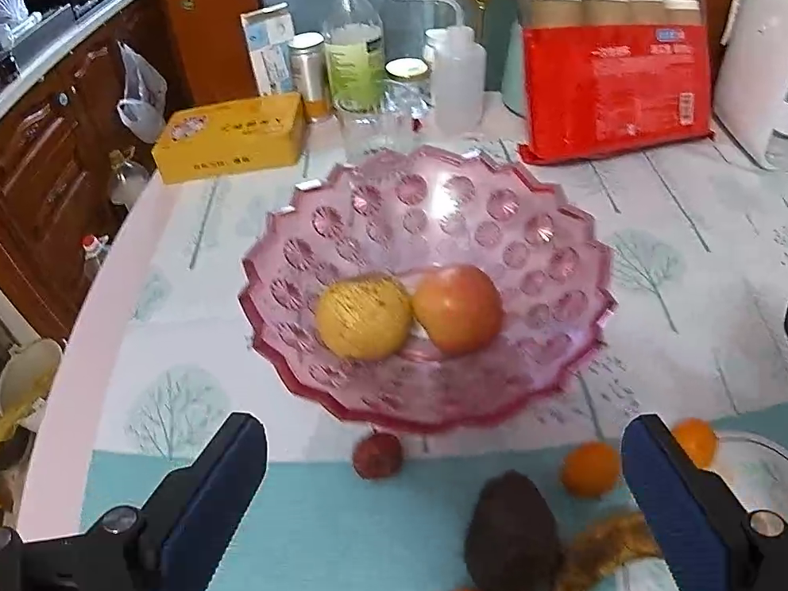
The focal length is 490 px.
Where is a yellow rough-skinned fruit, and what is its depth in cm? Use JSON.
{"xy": [363, 318], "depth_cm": 32.7}
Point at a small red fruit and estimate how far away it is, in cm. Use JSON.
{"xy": [376, 457], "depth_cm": 30.2}
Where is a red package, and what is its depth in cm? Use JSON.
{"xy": [601, 88], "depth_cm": 48.6}
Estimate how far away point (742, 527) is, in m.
0.07
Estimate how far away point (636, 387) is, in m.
0.36
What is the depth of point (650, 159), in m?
0.56
